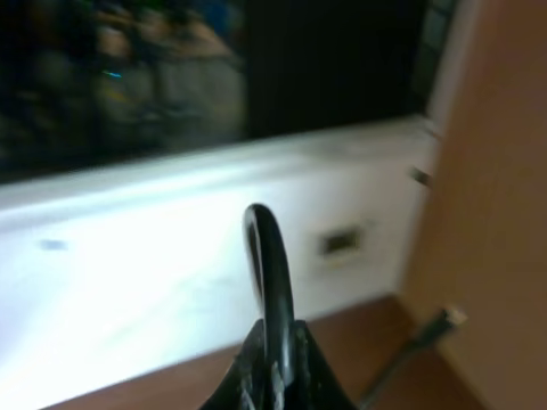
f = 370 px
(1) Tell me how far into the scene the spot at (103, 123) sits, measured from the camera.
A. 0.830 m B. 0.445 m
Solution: B
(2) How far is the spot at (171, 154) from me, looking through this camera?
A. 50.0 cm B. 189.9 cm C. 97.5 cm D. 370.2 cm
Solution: A
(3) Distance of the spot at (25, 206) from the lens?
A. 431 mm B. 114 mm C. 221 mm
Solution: A
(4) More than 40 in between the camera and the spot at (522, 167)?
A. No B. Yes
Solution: A
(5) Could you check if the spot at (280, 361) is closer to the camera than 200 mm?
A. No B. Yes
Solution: B
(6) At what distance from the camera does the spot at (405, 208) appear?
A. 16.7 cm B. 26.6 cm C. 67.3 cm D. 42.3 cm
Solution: C
